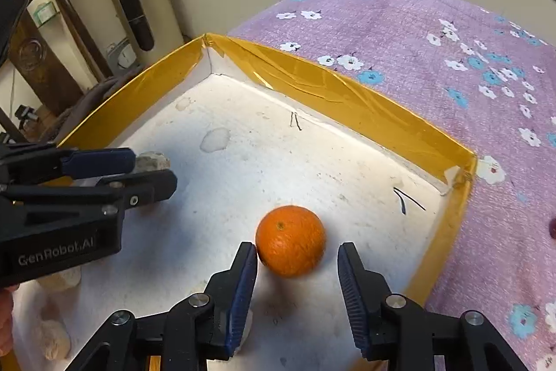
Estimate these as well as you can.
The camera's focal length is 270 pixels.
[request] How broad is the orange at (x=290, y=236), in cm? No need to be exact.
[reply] 3 centimetres, roughly.
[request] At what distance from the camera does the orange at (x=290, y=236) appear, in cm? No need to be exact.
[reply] It's about 12 centimetres away.
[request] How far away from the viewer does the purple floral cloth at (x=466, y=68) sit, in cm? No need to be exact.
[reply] Around 23 centimetres.
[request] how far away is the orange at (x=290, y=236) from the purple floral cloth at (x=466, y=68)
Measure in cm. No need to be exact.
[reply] I'd say 26 centimetres.
